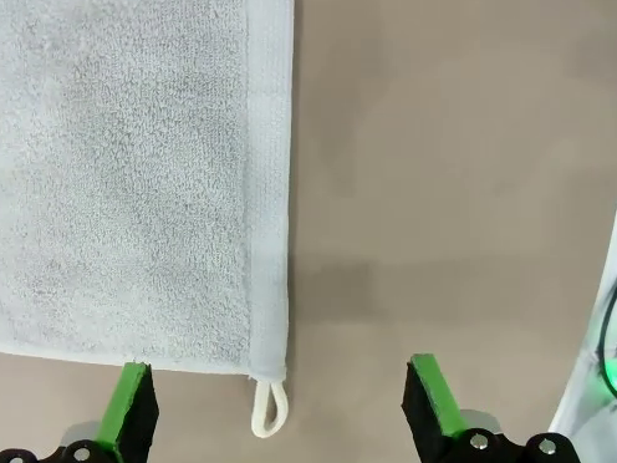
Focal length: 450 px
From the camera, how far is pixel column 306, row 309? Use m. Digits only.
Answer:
0.198
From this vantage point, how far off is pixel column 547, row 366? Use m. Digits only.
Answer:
0.210
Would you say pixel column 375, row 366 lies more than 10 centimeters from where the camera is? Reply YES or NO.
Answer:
YES.
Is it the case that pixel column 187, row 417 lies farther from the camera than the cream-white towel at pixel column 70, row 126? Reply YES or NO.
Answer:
YES.
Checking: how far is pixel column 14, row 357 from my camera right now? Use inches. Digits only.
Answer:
8.2
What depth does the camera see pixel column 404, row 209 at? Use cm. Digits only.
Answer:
18.4
